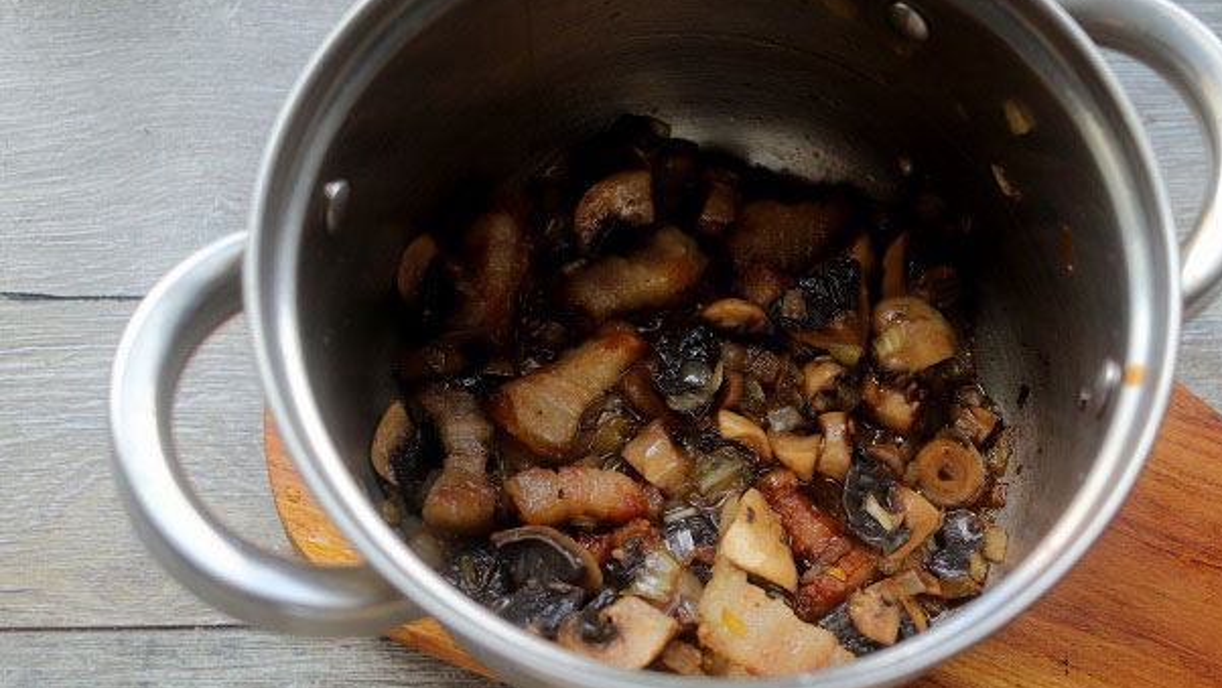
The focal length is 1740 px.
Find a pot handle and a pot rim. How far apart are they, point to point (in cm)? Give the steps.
Pot handle: pixel (181, 506), depth: about 35.7 cm
Pot rim: pixel (650, 684), depth: about 35.2 cm
Offset across the image: about 10.3 cm
Depth offset = 35.7 - 35.2 = 0.5 cm
Straight-line distance = sqrt(offset across the image^2 + depth offset^2) = sqrt(10.3^2 + 0.5^2) = 10.3 cm
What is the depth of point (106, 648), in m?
0.508
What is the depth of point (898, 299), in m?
0.488
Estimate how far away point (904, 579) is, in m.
0.466
